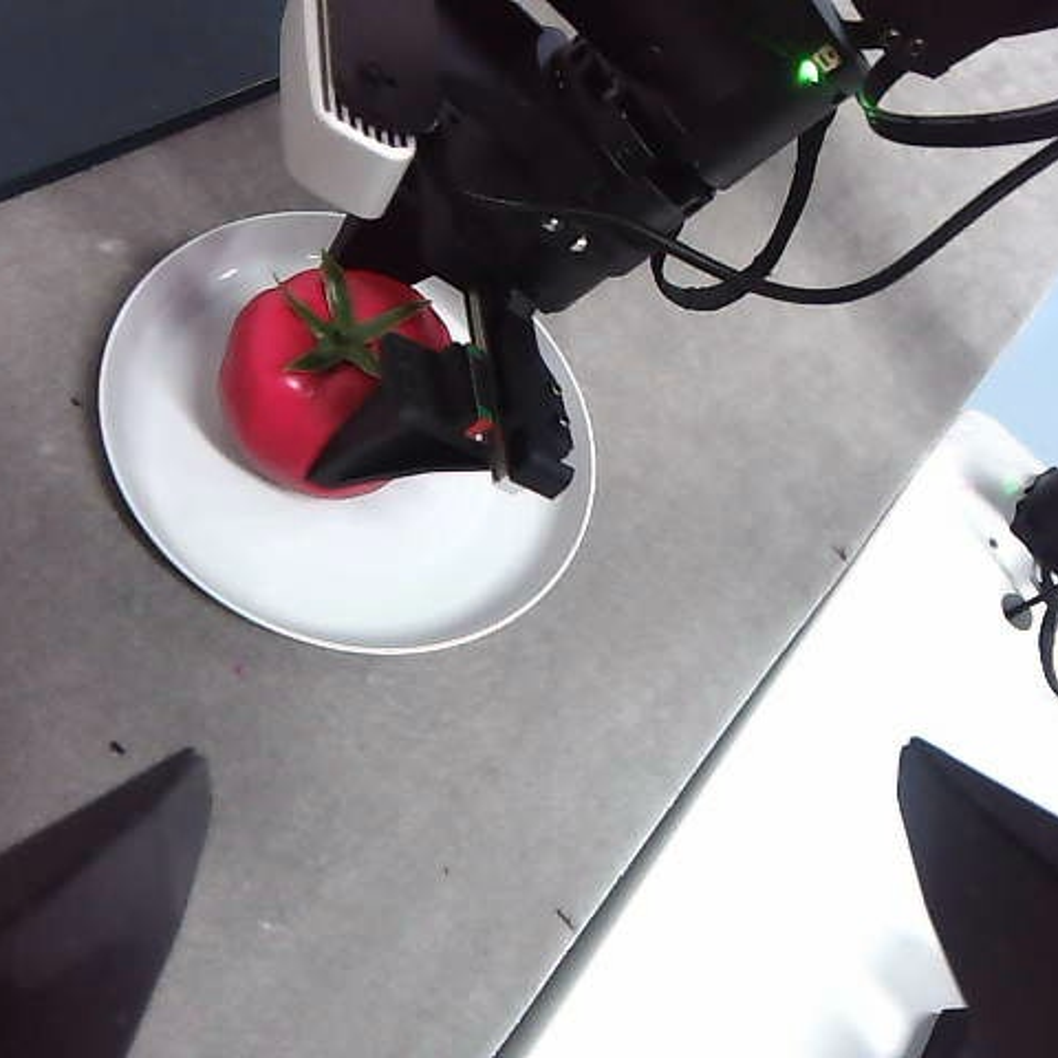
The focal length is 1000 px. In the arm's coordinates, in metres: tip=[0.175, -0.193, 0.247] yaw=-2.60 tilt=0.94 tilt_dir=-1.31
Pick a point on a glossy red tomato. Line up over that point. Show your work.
Glossy red tomato: at (283, 395)
Spot straight below the gripper: (294, 983)
Offset right in the picture: about -0.035 m
Offset up in the picture: about 0.168 m
Picture right, in the arm's axes = (cos(yaw), sin(yaw)) = (cos(-2.60), sin(-2.60)) = (-0.857, -0.516)
Picture up, in the arm's axes = (-sin(yaw), cos(yaw)) = (0.516, -0.857)
Move = offset right * picture right + offset up * picture up = -0.035 * (-0.857, -0.516) + 0.168 * (0.516, -0.857) = (0.117, -0.126) m
New position = tip + move = (0.175, -0.193) + (0.117, -0.126) = (0.292, -0.319) m
Distance to move = sqrt(0.117^2 + (-0.126)^2) = 0.172 m
Lined up before moving (within 0.02 m)? 0.172 >= 0.02, so no
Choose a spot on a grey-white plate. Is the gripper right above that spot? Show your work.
Grey-white plate: at (342, 585)
Spot straight below the gripper: (294, 983)
Offset right in the picture: about -0.002 m
Offset up in the picture: about 0.130 m
Picture right, in the arm's axes = (cos(yaw), sin(yaw)) = (cos(-2.60), sin(-2.60)) = (-0.857, -0.516)
Picture up, in the arm's axes = (-sin(yaw), cos(yaw)) = (0.516, -0.857)
Move = offset right * picture right + offset up * picture up = -0.002 * (-0.857, -0.516) + 0.130 * (0.516, -0.857) = (0.069, -0.110) m
New position = tip + move = (0.175, -0.193) + (0.069, -0.110) = (0.244, -0.303) m
Distance to move = sqrt(0.069^2 + (-0.110)^2) = 0.130 m
Lined up (within 0.02 m)? 0.130 >= 0.02, so no
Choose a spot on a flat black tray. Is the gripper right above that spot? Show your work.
Flat black tray: at (34, 89)
Spot straight below the gripper: (294, 983)
Offset right in the picture: about -0.145 m
Offset up in the picture: about 0.309 m
Picture right, in the arm's axes = (cos(yaw), sin(yaw)) = (cos(-2.60), sin(-2.60)) = (-0.857, -0.516)
Picture up, in the arm's axes = (-sin(yaw), cos(yaw)) = (0.516, -0.857)
Move = offset right * picture right + offset up * picture up = -0.145 * (-0.857, -0.516) + 0.309 * (0.516, -0.857) = (0.284, -0.190) m
New position = tip + move = (0.175, -0.193) + (0.284, -0.190) = (0.459, -0.383) m
Distance to move = sqrt(0.284^2 + (-0.190)^2) = 0.342 m
Lined up (within 0.02 m)? 0.342 >= 0.02, so no
